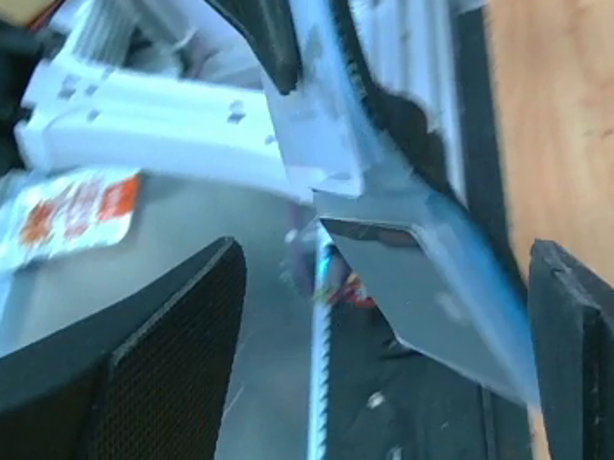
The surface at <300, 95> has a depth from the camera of 19.9 cm.
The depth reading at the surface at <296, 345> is 60.3 cm.
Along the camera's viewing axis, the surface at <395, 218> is 17.8 cm out.
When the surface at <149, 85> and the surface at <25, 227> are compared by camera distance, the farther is the surface at <25, 227>.
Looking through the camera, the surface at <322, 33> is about 17.7 cm away.
